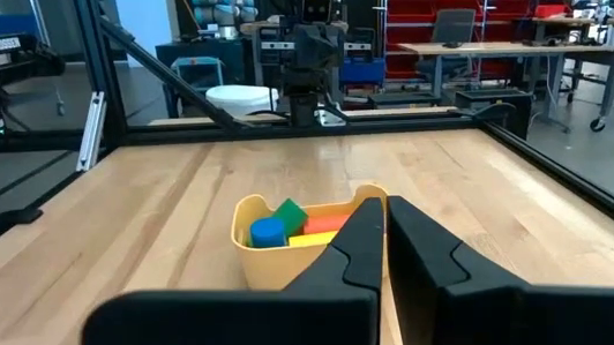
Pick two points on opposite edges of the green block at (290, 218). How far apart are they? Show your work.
Physical size ~ 2.9 cm
Opposite edges: (279, 207), (300, 228)
Size in the image = sqrt((300 - 279)**2 + (228 - 207)**2) = 30 px
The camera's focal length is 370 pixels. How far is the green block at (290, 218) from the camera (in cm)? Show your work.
Distance from the camera = focal length * physical size / size in the image = 370 * 2.9 / 30 = 35.8 cm
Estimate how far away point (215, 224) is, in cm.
44.7
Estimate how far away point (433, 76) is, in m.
3.30
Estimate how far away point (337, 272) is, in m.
0.06
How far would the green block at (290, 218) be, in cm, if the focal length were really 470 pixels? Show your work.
Distance from the camera = focal length * physical size / size in the image = 470 * 2.9 / 30 = 45.4 cm
